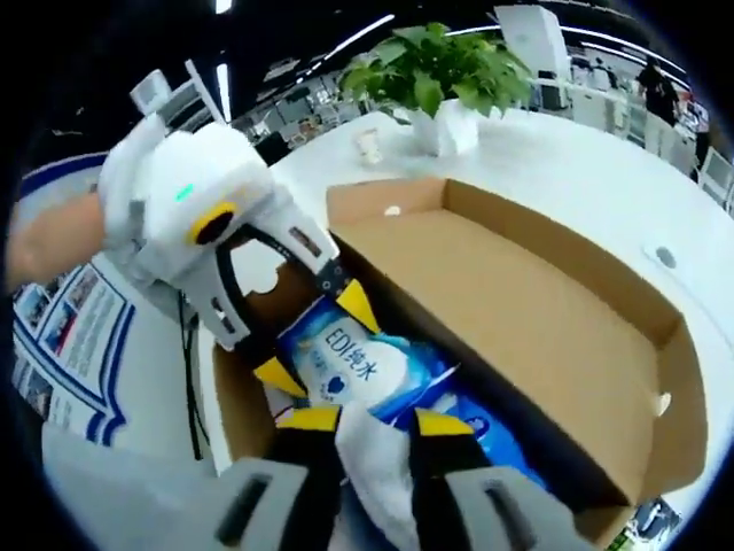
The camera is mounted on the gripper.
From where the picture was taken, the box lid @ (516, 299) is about fourteen centimetres away.
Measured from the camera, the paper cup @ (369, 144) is forty-nine centimetres away.
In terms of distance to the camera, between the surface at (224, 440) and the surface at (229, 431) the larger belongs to the surface at (224, 440).
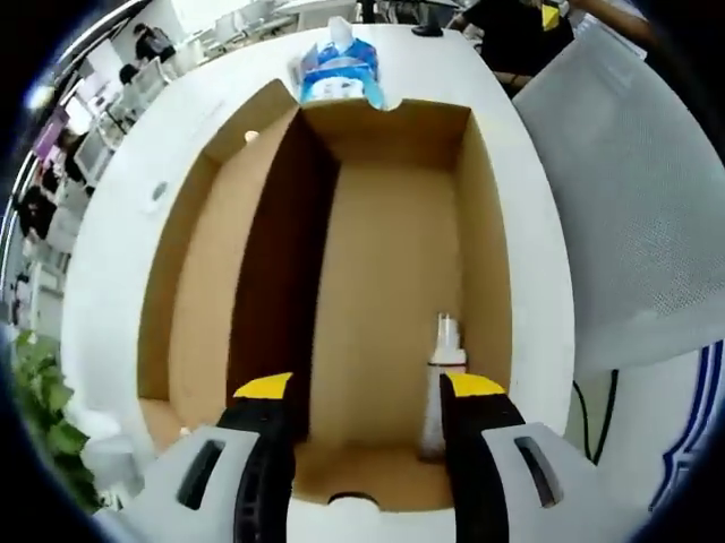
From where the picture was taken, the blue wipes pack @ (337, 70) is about twenty-seven centimetres away.
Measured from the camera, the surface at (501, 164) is twenty-five centimetres away.
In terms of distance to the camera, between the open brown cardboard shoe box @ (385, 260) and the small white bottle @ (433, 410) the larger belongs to the open brown cardboard shoe box.
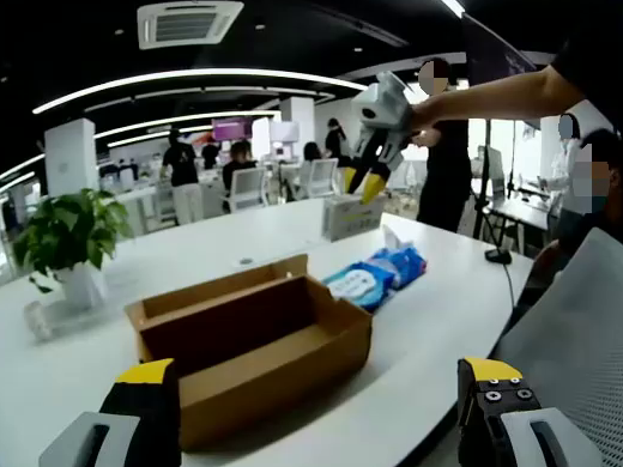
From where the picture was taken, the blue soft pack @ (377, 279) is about fifty centimetres away.
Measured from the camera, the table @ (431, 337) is thirty-seven centimetres away.
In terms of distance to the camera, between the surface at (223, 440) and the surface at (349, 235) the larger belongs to the surface at (349, 235).
